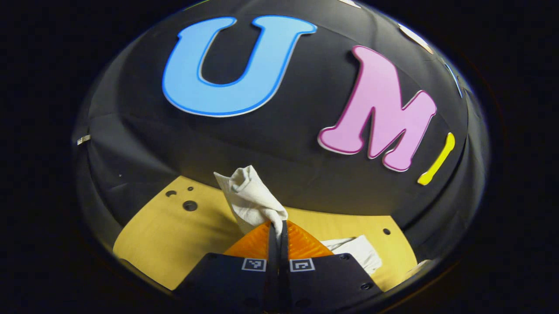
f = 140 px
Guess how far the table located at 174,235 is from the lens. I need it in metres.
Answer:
Somewhere near 0.248 metres.
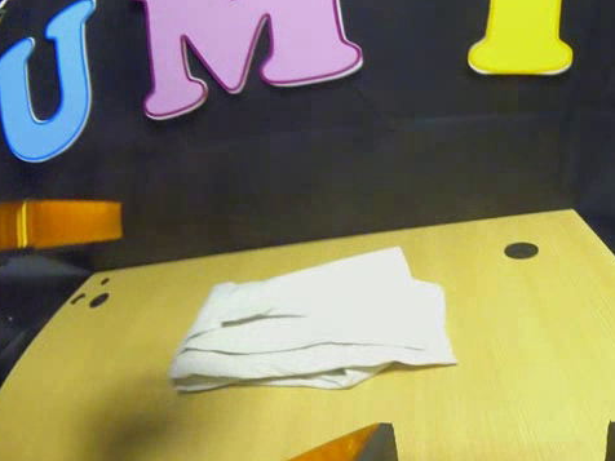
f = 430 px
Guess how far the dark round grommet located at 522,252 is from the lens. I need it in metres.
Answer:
Somewhere near 0.577 metres.
